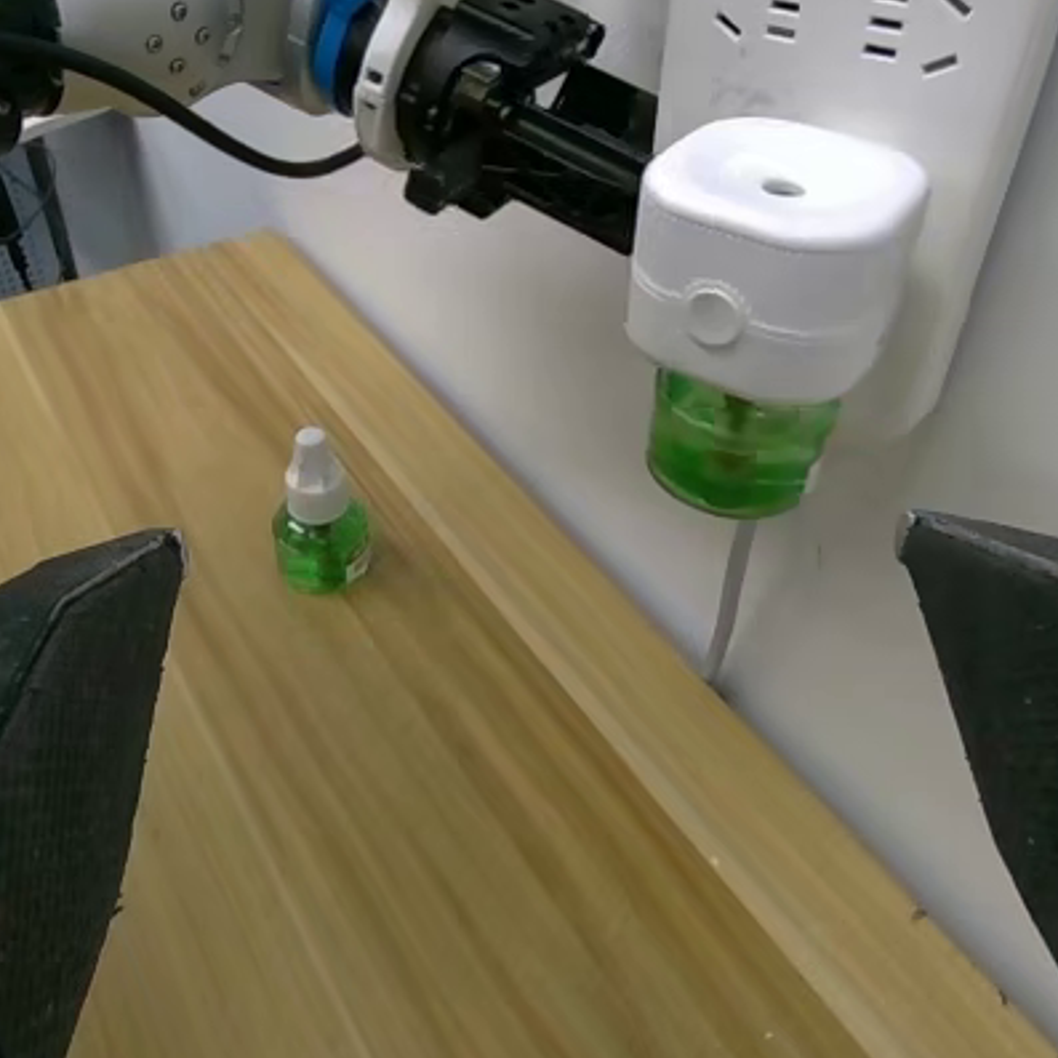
Find the true width of the spare bottle at (318, 526). Give it in mm. Answer in a sentence. That'd be about 39 mm.
Straight-line distance, the heater at (779, 251) to the spare bottle at (318, 526) (mm)? Tell me briefly. About 273 mm.
Farther one, the spare bottle at (318, 526) or the heater at (779, 251)? Answer in a sentence. The spare bottle is deeper.
